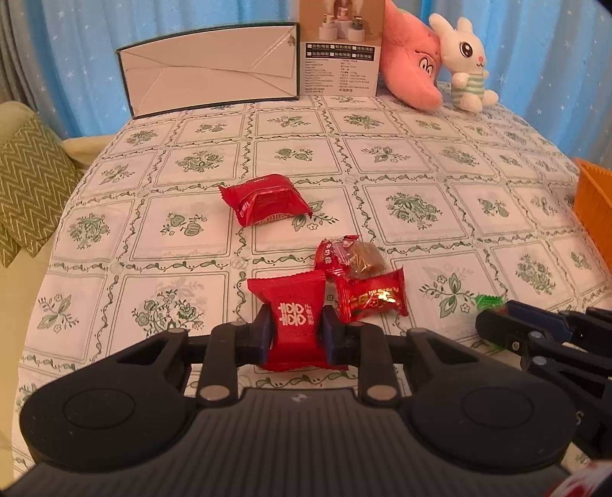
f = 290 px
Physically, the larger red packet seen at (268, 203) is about 6 cm in length.
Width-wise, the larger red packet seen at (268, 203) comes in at 4 cm.
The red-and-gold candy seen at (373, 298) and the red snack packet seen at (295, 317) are 6 cm apart.
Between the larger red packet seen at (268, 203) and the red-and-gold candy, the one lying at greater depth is the larger red packet.
